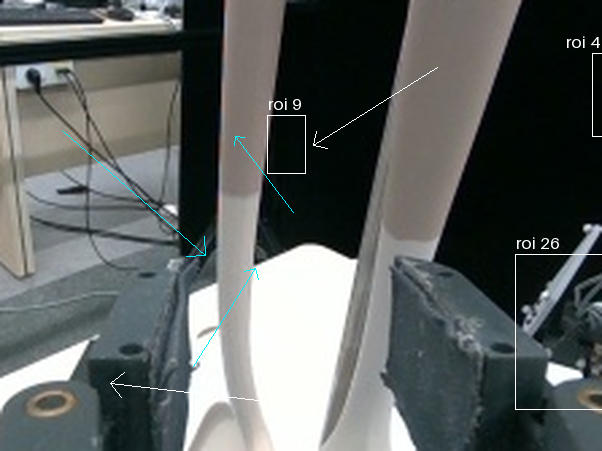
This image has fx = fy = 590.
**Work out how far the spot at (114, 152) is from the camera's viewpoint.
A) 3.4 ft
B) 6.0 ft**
B

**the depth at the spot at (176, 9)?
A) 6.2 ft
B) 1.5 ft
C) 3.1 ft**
A

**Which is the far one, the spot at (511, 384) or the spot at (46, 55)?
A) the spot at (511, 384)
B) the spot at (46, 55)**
B

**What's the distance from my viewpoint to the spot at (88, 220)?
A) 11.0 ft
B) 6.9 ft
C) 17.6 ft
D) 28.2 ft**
B

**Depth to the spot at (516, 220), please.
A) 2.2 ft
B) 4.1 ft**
B

